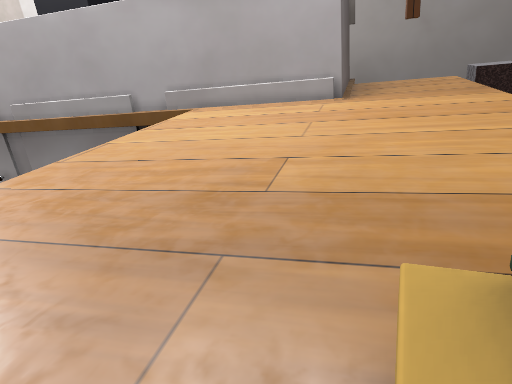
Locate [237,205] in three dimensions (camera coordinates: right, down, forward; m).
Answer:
(-0.020, 0.015, 0.379)

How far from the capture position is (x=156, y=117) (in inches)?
50.39

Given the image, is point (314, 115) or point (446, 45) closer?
point (314, 115)

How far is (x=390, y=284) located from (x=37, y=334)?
230mm

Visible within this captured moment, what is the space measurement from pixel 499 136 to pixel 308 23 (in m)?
0.710

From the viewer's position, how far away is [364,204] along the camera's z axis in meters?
0.348

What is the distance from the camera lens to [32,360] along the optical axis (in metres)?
0.199

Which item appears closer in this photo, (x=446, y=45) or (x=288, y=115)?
(x=288, y=115)

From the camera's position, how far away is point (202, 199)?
0.406m

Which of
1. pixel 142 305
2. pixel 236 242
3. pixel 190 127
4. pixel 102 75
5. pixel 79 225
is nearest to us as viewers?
pixel 142 305

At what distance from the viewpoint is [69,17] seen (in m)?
1.258

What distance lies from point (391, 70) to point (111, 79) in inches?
68.08

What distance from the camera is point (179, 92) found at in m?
1.235

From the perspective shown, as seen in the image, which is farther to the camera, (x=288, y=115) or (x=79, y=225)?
(x=288, y=115)

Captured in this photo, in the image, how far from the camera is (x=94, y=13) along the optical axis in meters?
1.226

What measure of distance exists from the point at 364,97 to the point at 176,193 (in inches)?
32.03

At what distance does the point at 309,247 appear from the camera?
28.3 cm

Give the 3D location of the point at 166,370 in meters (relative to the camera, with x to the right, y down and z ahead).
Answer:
(-0.047, 0.094, 0.183)

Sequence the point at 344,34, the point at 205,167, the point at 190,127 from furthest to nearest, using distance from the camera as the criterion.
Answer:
the point at 344,34
the point at 190,127
the point at 205,167

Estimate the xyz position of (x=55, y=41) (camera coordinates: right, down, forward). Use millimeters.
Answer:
(-761, -571, 1311)

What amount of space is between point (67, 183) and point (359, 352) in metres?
0.493

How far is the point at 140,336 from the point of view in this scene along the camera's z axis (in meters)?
0.208

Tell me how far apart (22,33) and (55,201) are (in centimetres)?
125.9
